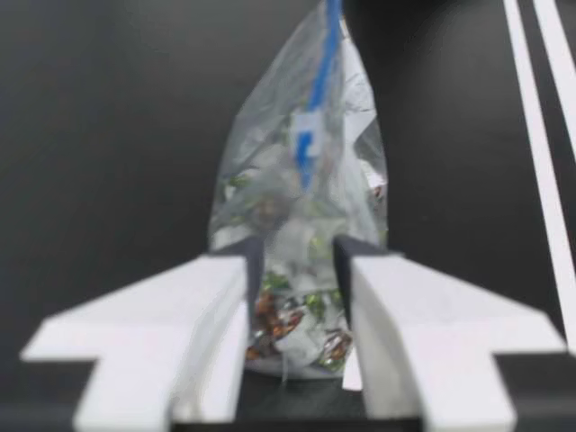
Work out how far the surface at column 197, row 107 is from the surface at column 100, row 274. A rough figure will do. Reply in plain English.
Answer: About 14 cm apart.
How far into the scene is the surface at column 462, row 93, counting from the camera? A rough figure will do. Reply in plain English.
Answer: Somewhere near 42 cm.
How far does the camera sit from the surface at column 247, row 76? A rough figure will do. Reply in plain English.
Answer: The depth is 41 cm.
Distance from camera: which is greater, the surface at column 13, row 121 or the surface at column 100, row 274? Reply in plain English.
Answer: The surface at column 13, row 121 is deeper.
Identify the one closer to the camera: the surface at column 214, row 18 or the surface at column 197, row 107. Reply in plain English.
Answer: I'd say the surface at column 197, row 107.
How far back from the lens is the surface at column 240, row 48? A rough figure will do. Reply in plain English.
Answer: I'd say 43 cm.
